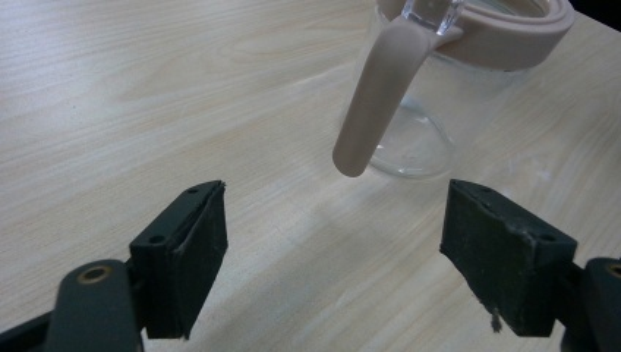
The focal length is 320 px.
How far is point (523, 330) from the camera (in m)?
0.070
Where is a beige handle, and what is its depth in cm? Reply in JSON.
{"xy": [404, 46], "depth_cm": 10.6}
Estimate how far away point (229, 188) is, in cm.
16.1
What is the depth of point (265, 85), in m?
0.214
